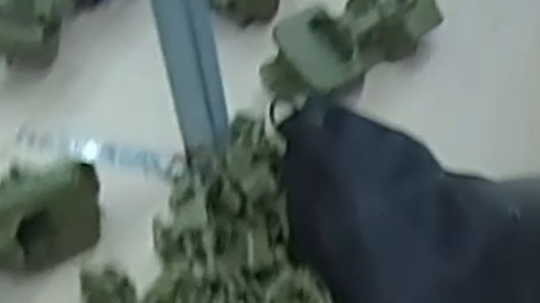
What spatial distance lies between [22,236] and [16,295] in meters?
0.043

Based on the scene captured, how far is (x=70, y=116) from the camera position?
0.881 metres

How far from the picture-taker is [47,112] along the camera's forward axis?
877mm

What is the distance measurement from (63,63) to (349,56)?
0.283 meters

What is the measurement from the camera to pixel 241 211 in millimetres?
678

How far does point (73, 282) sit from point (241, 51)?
292 mm

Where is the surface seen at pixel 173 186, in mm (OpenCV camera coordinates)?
(-77, 28, 745)

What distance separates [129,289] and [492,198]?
0.268 m

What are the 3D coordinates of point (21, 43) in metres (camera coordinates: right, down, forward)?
(-0.222, -0.099, 0.828)

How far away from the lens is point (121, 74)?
0.915m

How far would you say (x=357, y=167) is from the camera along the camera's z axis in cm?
59.7

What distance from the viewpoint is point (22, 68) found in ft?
2.828

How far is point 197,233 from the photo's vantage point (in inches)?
26.19

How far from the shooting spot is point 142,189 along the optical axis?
75.3cm

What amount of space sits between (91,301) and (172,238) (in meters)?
0.070

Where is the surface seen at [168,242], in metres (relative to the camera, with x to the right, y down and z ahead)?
(-0.073, 0.067, 0.675)

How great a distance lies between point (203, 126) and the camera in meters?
0.695

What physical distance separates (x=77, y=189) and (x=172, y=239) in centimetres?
7.7
